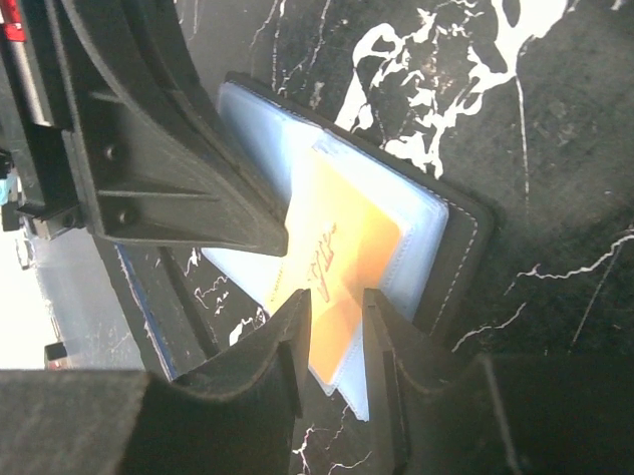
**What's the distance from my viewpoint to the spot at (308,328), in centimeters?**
16 centimeters.

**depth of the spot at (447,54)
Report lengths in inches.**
5 inches.

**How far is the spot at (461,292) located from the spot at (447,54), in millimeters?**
73 millimeters.

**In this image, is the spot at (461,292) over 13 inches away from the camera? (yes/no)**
No.

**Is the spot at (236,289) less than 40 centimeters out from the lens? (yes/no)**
Yes.

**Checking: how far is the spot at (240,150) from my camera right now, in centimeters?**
19 centimeters.

